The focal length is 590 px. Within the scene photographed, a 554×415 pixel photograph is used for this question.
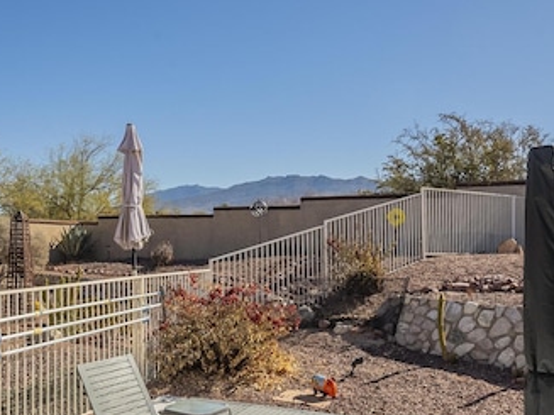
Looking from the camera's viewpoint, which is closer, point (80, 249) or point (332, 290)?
point (332, 290)

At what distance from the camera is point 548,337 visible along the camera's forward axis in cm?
306

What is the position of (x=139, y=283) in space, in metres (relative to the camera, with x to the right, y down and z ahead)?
(-1.54, 0.85, 6.50)

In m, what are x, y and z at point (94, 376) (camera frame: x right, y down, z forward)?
(-1.34, 1.24, 4.20)

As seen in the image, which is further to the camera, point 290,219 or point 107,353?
point 290,219

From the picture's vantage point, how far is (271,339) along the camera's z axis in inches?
306

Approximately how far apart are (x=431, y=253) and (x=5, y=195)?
22.4 metres

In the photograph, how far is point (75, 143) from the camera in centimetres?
2842

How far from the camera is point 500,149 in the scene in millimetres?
19900

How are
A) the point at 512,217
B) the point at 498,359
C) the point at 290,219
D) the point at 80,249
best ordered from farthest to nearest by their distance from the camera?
the point at 80,249 > the point at 290,219 > the point at 512,217 > the point at 498,359

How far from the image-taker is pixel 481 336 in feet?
25.7

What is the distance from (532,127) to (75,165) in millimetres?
19791

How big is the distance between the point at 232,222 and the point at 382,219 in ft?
24.5

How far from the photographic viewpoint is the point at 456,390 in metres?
6.58

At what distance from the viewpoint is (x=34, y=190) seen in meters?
28.0

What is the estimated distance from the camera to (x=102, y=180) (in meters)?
28.1

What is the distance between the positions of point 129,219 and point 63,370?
15.5ft

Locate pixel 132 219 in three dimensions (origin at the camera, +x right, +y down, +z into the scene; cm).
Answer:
(-249, 21, 1009)

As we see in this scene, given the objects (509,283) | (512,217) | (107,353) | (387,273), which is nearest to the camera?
(107,353)

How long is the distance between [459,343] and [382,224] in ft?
12.2

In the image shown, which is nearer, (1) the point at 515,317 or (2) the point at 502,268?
(1) the point at 515,317

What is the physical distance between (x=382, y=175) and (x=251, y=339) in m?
15.4

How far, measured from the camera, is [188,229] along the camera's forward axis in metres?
18.9
